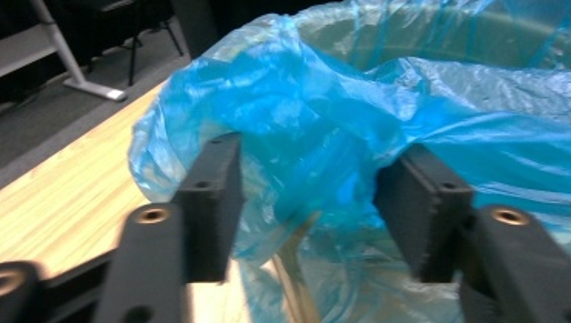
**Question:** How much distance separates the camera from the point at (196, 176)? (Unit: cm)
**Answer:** 8.2 cm.

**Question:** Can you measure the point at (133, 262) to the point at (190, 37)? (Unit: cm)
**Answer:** 174.3 cm.

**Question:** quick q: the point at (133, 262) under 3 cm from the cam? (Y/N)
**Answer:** N.

